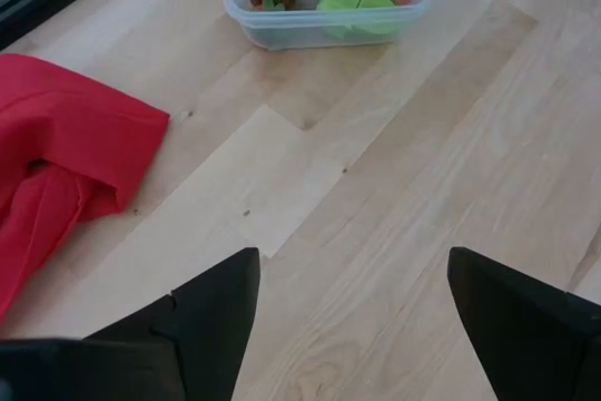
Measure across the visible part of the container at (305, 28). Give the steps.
True size ≈ 13.7 cm
Edge pixels: (240, 25), (410, 25)
Apparent size = 410 - 240 = 170 px
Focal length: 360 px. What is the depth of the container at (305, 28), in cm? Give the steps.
Depth = focal length · true size / apparent size = 360 · 13.7 / 170 = 29.0 cm
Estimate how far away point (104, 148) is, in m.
0.252
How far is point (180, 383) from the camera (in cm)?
6.0
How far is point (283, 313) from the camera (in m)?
0.255
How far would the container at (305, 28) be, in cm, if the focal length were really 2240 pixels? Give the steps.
Depth = focal length · true size / apparent size = 2240 · 13.7 / 170 = 180.5 cm
